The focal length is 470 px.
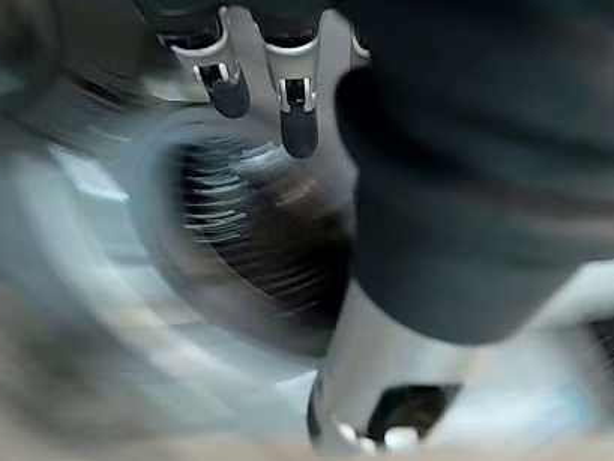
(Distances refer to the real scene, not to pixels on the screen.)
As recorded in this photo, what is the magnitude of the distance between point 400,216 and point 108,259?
1.798ft

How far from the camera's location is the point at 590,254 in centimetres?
6.8

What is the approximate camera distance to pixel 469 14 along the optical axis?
2.08 inches

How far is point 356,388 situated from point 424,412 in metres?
0.015

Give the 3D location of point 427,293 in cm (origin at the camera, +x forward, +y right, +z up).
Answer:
(7.9, 2.1, -1.1)

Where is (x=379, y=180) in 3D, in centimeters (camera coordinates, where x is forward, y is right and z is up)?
(7.2, 1.1, 0.8)

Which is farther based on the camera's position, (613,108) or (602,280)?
(602,280)

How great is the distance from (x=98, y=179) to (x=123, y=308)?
196 millimetres

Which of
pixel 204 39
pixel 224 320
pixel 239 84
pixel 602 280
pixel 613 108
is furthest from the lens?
pixel 224 320

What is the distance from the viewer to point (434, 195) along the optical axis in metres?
0.066

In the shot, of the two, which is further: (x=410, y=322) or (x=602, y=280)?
(x=602, y=280)

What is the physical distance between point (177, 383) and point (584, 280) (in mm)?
578

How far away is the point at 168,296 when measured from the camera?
0.579m

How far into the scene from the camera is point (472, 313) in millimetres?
79

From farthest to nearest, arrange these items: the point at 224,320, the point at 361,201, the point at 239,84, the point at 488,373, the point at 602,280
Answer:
the point at 224,320, the point at 488,373, the point at 602,280, the point at 239,84, the point at 361,201

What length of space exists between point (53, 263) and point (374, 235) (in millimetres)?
610

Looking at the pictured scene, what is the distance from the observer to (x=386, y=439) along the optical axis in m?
0.103

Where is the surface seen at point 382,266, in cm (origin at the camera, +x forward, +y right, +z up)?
(8.2, 1.3, -0.7)

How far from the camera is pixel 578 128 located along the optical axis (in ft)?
0.183

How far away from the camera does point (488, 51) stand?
0.176 feet

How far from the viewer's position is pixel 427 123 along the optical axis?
0.204 ft

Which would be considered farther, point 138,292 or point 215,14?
point 138,292
